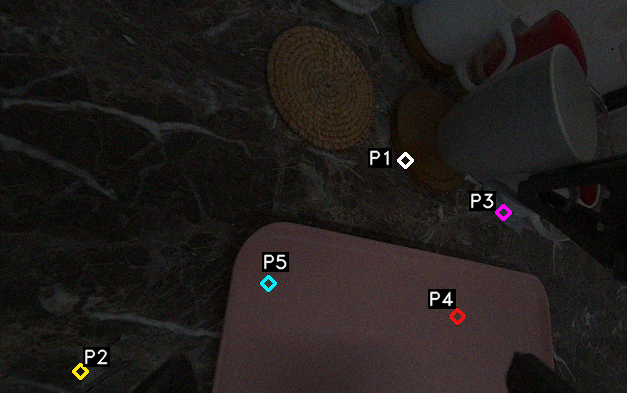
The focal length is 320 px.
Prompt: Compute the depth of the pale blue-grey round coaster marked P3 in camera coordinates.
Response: Roughly 36.6 centimeters.

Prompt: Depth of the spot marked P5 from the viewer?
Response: Roughly 22.7 centimeters.

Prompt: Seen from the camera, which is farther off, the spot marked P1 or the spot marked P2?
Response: The spot marked P1.

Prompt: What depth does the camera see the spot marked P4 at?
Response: Roughly 30.3 centimeters.

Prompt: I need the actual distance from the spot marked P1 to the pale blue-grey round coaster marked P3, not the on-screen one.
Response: Roughly 16.5 centimeters.

